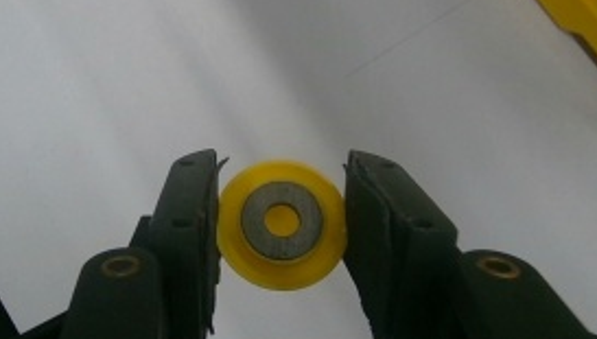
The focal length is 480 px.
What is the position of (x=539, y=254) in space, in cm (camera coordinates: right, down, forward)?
(12.3, 4.4, 25.8)

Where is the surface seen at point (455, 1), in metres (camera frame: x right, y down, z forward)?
(0.086, -0.093, 0.276)

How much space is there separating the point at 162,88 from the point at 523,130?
0.194 metres

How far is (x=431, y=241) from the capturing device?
0.248ft

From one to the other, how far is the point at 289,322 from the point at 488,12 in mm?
200

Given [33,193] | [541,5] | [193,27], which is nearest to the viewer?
[33,193]

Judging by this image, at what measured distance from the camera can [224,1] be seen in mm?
259

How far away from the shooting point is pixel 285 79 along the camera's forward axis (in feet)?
0.843

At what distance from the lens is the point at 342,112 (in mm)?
258

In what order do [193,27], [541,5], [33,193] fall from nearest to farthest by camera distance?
1. [33,193]
2. [193,27]
3. [541,5]

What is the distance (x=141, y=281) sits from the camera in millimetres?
66

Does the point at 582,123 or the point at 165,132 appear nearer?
the point at 165,132

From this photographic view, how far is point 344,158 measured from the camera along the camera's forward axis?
0.255 m

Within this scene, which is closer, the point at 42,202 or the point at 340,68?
the point at 42,202

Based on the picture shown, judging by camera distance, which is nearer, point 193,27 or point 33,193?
point 33,193

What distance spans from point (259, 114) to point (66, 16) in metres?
0.118

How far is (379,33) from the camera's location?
0.268 meters

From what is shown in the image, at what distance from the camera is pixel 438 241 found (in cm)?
7.6

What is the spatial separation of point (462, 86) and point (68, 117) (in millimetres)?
211

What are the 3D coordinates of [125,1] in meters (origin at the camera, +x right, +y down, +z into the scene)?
(-0.095, -0.092, 0.252)

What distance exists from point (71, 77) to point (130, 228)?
87 millimetres

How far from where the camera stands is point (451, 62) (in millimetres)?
270

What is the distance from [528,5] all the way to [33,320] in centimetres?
31.1
